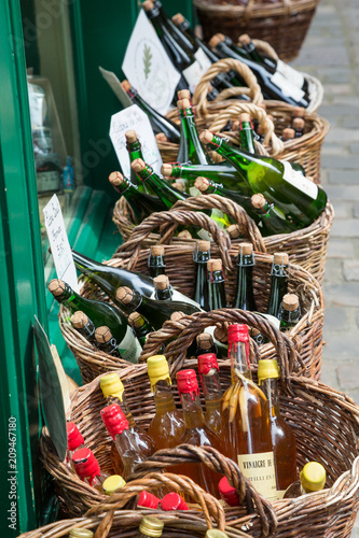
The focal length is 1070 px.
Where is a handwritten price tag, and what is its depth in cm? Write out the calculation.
Position in the image: (59, 243)
Endpoints: (51, 198), (76, 291)
Apparent span = √((76 - 51)² + (291 - 198)²) = 96 px
Real span ≈ 17.5 cm
Distance from the camera = focal length × real span / apparent span = 1070 × 17.5 / 96 = 195.1 cm
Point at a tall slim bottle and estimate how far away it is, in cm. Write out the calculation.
Position in the image: (247, 419)
Endpoints: (232, 326), (264, 496)
Apparent span = √((264 - 232)² + (496 - 326)²) = 173 px
Real span ≈ 28.0 cm
Distance from the camera = focal length × real span / apparent span = 1070 × 28.0 / 173 = 173.2 cm
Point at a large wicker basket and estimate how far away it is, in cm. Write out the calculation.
Position in the image: (288, 242)
Endpoints: (113, 212), (327, 244)
Apparent span = √((327 - 113)² + (244 - 212)²) = 216 px
Real span ≈ 44.0 cm
Distance from the camera = focal length × real span / apparent span = 1070 × 44.0 / 216 = 218.0 cm
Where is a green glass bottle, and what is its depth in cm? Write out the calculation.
Position in the image: (274, 181)
Endpoints: (202, 132), (320, 212)
Apparent span = √((320 - 202)² + (212 - 132)²) = 143 px
Real span ≈ 30.6 cm
Distance from the camera = focal length × real span / apparent span = 1070 × 30.6 / 143 = 229.0 cm
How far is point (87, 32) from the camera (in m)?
2.792
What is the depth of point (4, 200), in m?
1.545
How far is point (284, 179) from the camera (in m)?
2.292
